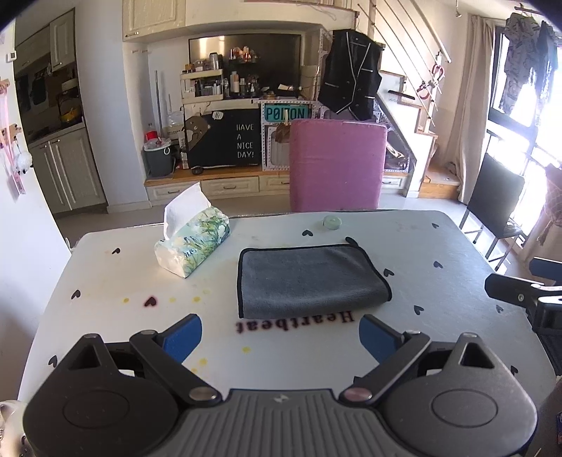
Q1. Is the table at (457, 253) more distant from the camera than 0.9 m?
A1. no

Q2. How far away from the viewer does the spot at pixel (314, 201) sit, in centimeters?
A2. Its depth is about 197.3 cm.

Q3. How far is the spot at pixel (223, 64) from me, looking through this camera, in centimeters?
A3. Somewhere near 161.3 cm.

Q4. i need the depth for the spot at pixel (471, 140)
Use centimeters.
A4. 208.1 cm, roughly.

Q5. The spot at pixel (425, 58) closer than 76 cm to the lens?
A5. no

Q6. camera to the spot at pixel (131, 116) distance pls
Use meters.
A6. It's roughly 1.572 m from the lens.

